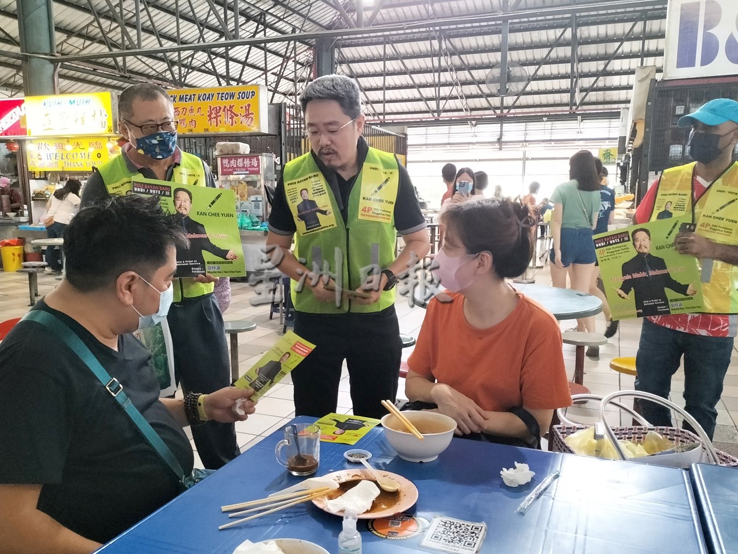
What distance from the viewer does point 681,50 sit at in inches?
146

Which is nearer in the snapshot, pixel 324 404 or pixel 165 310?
pixel 165 310

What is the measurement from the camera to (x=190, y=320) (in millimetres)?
2117

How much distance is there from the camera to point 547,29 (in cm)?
1353

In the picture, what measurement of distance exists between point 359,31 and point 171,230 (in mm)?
5494

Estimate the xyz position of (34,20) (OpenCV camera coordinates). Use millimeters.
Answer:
(-4919, -3766, 7631)

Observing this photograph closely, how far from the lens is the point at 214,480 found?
115 cm

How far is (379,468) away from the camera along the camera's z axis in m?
1.23

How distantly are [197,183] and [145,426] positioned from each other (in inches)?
54.9

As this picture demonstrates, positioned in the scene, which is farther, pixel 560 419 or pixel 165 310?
pixel 560 419

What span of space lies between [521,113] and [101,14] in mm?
12681

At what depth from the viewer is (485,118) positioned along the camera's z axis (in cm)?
1607

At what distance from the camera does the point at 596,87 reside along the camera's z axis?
16234 millimetres

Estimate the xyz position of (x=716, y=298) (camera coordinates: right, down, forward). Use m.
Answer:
(1.37, 0.08, 2.14)

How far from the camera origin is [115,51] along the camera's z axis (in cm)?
744

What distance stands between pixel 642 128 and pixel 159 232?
6.37m

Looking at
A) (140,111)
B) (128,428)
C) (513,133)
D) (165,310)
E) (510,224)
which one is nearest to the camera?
(128,428)

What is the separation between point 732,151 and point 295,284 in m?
1.83

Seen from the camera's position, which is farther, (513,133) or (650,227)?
(513,133)

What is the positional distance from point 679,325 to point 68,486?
86.9 inches

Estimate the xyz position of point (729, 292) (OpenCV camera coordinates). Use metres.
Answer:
(1.43, 0.06, 2.15)

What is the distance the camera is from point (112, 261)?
1.10 meters

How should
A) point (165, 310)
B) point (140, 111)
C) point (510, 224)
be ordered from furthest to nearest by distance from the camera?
1. point (140, 111)
2. point (510, 224)
3. point (165, 310)
